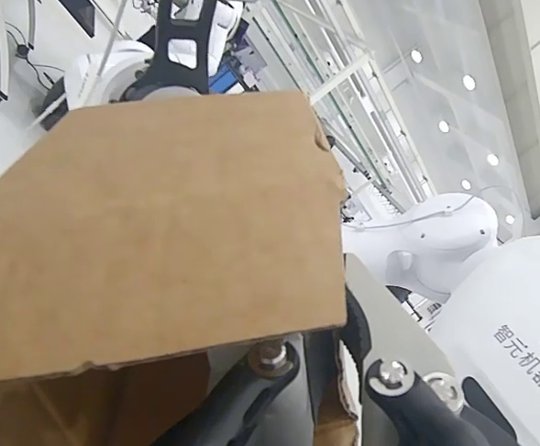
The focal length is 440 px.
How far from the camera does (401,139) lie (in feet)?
20.01

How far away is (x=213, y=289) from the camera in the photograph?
0.269 feet

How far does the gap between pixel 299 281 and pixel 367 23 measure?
656.1cm

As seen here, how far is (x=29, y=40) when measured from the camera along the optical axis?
2.98 meters

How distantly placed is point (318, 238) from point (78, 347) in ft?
0.16

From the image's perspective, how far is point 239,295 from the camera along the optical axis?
0.263 ft

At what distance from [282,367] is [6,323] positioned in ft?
0.17

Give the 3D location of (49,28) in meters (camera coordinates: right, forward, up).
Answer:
(-1.572, 3.406, 1.382)

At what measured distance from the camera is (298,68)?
6.20 metres

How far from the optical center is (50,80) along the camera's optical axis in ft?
9.84

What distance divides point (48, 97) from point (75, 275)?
9.535 ft

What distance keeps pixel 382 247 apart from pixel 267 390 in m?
0.42

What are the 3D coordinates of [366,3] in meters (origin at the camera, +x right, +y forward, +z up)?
(1.259, 5.807, 2.894)

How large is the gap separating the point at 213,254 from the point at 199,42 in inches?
9.31

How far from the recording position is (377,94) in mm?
6117

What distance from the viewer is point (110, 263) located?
0.299ft

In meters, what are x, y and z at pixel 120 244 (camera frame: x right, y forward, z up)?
(-0.031, 0.095, -0.005)

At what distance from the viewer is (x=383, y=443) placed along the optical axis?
8.2 centimetres
